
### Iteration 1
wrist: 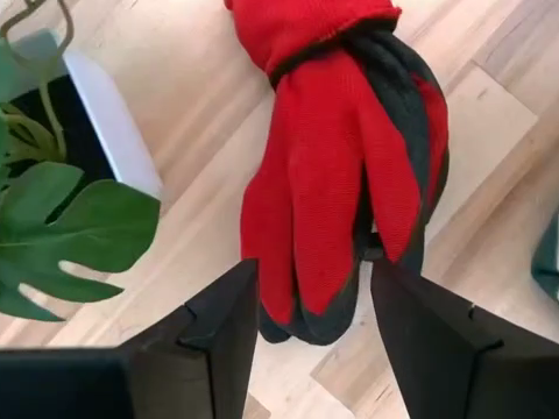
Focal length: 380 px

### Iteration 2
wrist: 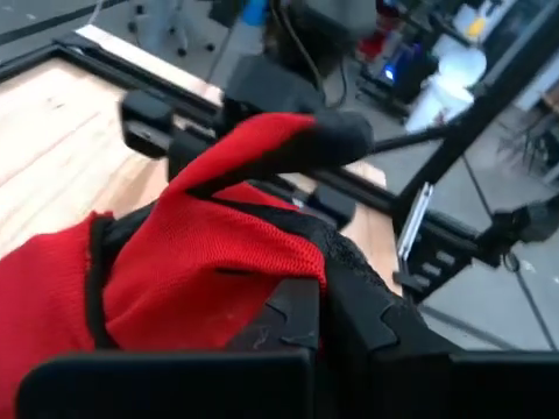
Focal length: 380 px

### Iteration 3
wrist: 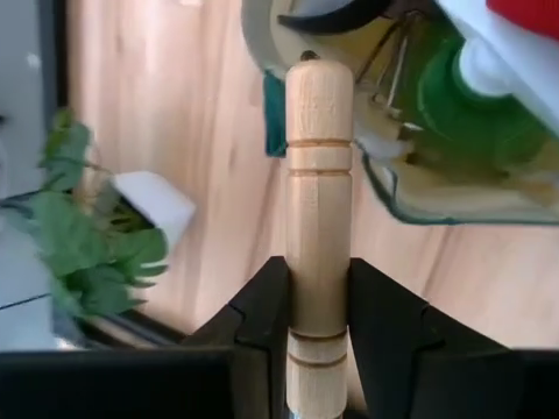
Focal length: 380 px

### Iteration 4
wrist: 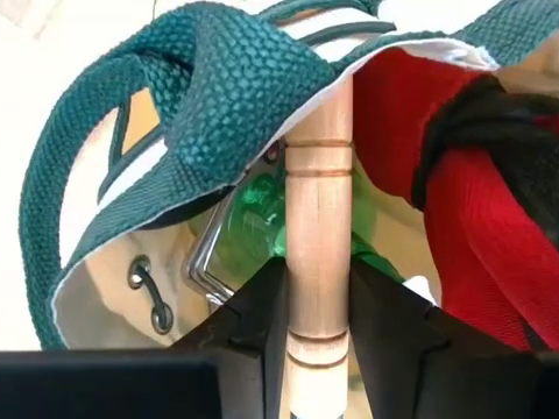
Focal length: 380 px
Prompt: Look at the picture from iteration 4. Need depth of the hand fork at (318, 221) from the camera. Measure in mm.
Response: 95

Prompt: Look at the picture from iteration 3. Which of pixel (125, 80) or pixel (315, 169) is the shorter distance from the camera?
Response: pixel (315, 169)

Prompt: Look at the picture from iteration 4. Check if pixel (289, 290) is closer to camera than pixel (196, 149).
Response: No

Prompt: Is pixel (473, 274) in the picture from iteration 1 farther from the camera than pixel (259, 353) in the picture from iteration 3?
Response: Yes

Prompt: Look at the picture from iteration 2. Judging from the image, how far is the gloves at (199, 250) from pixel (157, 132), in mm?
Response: 186

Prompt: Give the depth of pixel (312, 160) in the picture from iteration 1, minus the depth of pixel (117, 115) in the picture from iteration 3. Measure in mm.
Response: -229

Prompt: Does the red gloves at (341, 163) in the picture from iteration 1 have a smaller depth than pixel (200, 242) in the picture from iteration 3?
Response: Yes

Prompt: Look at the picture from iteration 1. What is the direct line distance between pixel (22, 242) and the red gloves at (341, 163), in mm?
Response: 99

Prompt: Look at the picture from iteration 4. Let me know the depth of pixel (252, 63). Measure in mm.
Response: 73

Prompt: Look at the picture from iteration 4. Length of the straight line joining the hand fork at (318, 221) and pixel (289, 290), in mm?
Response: 20

